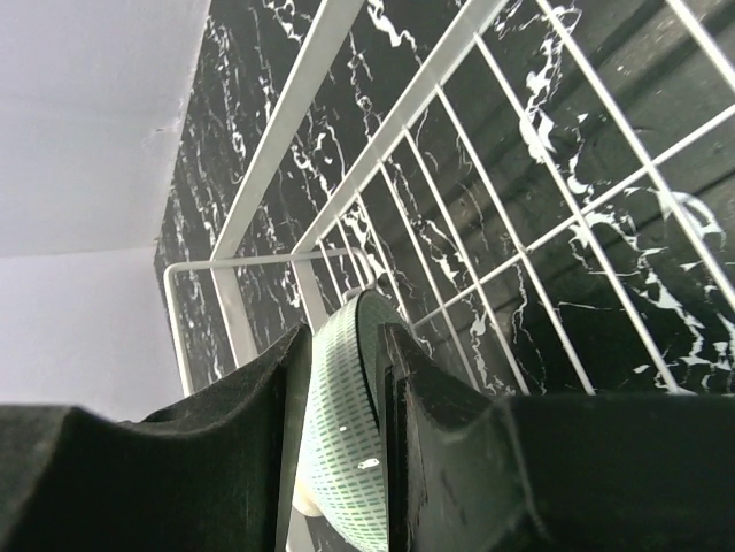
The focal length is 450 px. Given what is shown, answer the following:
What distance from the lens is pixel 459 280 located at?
0.26 meters

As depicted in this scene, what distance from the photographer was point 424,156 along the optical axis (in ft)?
0.90

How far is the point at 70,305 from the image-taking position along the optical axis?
0.88 metres

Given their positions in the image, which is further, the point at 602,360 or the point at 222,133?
the point at 222,133

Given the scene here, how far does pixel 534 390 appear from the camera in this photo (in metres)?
0.23

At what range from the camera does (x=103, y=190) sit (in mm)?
787

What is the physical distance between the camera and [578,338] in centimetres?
20.6

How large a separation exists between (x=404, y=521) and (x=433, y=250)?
19.8 centimetres

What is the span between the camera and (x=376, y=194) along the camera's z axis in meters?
0.32

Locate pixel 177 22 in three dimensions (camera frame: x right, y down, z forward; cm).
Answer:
(-23.9, -32.3, 56.0)

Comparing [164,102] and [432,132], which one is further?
[164,102]

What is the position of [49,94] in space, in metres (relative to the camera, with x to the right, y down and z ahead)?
(-0.424, -0.246, 0.594)

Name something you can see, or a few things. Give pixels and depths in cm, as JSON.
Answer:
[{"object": "bowl", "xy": [335, 431], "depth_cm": 14.4}]

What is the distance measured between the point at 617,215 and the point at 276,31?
0.35 m

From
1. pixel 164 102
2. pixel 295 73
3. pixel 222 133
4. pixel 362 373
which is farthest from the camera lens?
pixel 164 102

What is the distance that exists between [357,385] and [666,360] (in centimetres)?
12.6

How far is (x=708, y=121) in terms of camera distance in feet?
0.51

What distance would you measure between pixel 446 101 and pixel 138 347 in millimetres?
866
